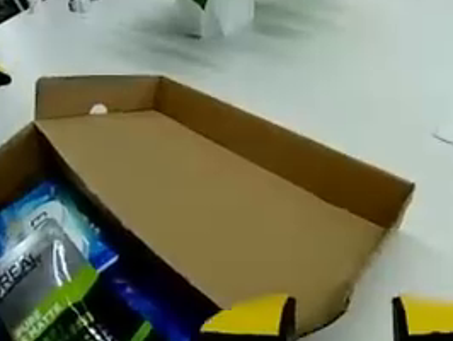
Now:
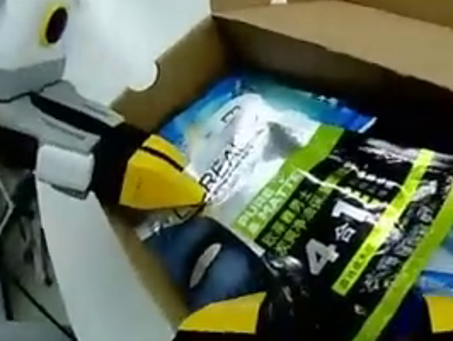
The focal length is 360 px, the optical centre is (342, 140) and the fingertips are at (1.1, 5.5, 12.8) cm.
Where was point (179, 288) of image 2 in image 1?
out of view
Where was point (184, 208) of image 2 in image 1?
out of view
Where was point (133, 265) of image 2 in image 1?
out of view
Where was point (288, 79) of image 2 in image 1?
[80, 199]
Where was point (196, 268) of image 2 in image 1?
out of view
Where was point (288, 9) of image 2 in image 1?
[102, 122]
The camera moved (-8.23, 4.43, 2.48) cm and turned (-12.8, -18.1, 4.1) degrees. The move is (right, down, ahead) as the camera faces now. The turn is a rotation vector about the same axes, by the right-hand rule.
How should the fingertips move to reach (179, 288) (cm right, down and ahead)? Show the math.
In image 1: out of view, so can't triangulate
Depth: about 15.3 cm
Right of the camera: about -8.0 cm
Down from the camera: about 7.3 cm
Offset = (right, down, depth) - fingertips = (-8.0, 7.3, 15.3) - (1.1, 5.5, 12.8) = (-9.1, 1.8, 2.5) cm
Between the fingers? no
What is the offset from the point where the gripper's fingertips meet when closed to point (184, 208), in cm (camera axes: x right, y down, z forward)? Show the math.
In image 1: out of view, so can't triangulate
Depth: about 18.3 cm
Right of the camera: about -8.7 cm
Down from the camera: about 3.8 cm
Offset = (right, down, depth) - fingertips = (-8.7, 3.8, 18.3) - (1.1, 5.5, 12.8) = (-9.8, -1.7, 5.5) cm
Between the fingers? no
